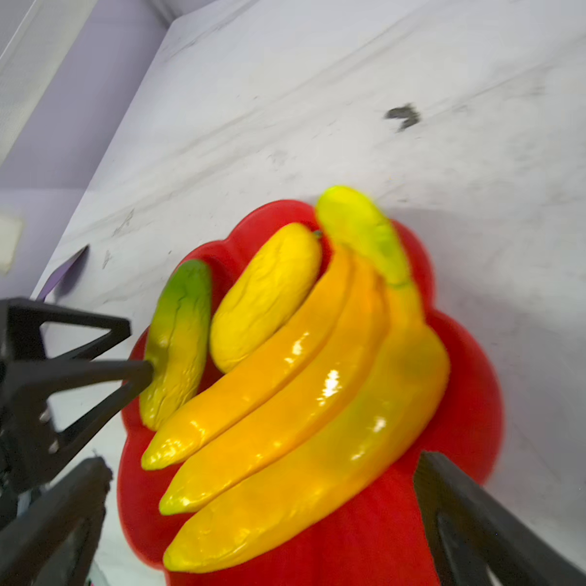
Quick one: in the image, is the red fruit bowl at (366, 546) right of the green-yellow fruit at (177, 336) or left of it? Answer: right
vertically in the picture, does the green-yellow fruit at (177, 336) go down or up to reach the red fruit bowl at (366, 546)? Answer: down
After the gripper moves 79mm in its pointing direction, are the fingertips beyond the point level with the red fruit bowl at (366, 546)? Yes or no? Answer: yes
